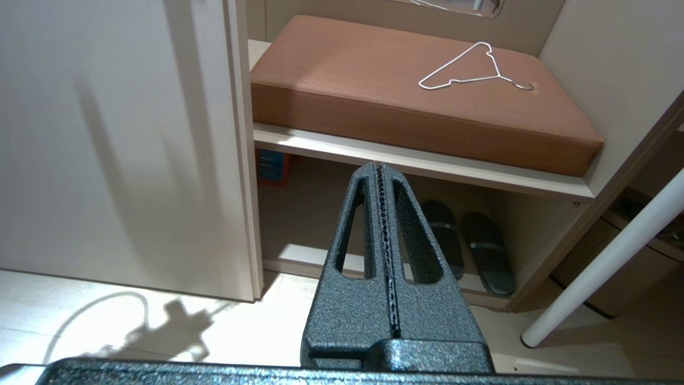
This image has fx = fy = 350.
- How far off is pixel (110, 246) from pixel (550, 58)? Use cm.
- 117.2 centimetres
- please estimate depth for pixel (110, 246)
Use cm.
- 75.6 centimetres
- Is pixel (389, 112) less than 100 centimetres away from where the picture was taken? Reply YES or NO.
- YES
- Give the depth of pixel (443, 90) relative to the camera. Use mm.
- 688 millimetres
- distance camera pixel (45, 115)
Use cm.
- 54.0 centimetres
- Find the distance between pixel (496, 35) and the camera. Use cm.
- 94.6 centimetres
